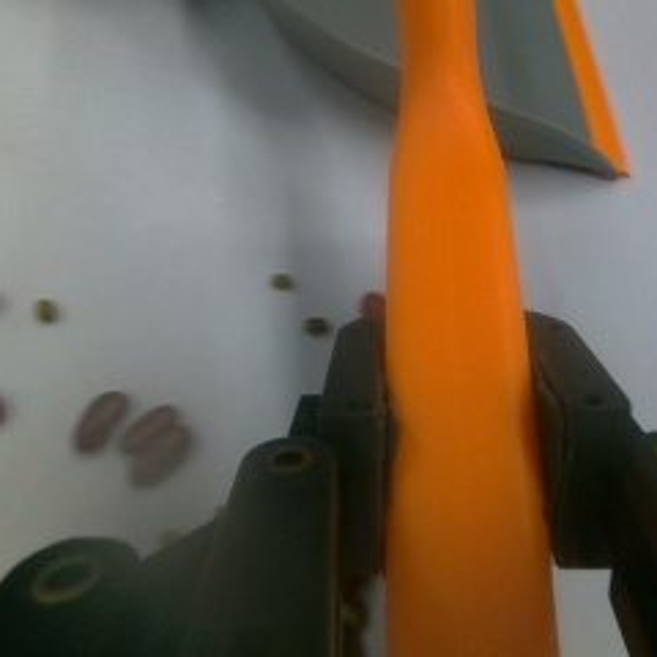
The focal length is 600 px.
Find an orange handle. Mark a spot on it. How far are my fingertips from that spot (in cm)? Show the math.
Where the fingertips would meet: pixel (445, 362), depth: about 11.2 cm
Orange handle: pixel (469, 573), depth: about 7.2 cm
Forward = object depth - fingertip depth = 7.2 - 11.2 = -4.0 cm
Right of the fingertips: about 0.0 cm
Down from the fingertips: about 2.3 cm
Distance = sqrt(forward^2 + right^2 + down^2) = sqrt((-4.0)^2 + 0.0^2 + 2.3^2) = 4.6 cm
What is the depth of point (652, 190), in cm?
21.1
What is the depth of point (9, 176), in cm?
16.1
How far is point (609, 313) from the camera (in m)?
0.182
